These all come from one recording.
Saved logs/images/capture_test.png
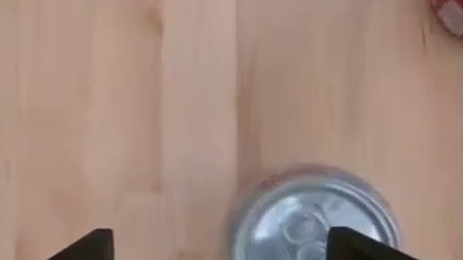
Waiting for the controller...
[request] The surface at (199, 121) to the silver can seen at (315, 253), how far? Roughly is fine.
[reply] I get 145mm.
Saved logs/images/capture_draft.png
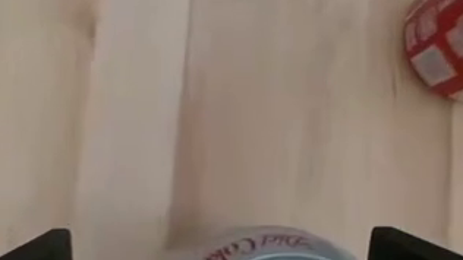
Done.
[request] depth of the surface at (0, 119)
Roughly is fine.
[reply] Approximately 217mm.
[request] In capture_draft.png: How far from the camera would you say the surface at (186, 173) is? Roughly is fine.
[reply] The surface at (186, 173) sits about 225mm away.
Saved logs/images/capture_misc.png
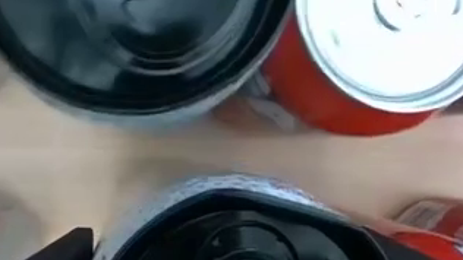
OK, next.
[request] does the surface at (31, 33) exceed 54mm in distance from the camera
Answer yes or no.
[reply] Yes.
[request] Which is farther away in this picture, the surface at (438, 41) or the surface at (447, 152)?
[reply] I'd go with the surface at (447, 152).
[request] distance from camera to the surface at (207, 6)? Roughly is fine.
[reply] I'd estimate 78mm.
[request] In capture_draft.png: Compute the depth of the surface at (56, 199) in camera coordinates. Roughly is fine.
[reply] Roughly 214mm from the viewpoint.
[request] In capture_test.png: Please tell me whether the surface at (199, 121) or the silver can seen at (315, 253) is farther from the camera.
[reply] The surface at (199, 121) is the more distant one.
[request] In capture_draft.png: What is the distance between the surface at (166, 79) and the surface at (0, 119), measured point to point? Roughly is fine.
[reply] 82mm
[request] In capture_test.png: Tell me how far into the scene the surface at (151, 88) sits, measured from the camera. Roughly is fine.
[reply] Somewhere near 288mm.
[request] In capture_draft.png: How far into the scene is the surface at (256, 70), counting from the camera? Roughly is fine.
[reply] Around 241mm.
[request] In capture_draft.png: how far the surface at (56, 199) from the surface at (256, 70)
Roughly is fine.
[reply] Somewhere around 116mm.
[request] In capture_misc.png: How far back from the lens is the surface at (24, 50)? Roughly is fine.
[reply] About 73mm.
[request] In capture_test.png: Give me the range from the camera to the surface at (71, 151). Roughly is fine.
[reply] Close to 285mm.
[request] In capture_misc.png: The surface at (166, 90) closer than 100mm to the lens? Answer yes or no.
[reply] Yes.
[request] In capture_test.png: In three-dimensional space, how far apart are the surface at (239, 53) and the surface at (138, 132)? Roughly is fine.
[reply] Just about 77mm.
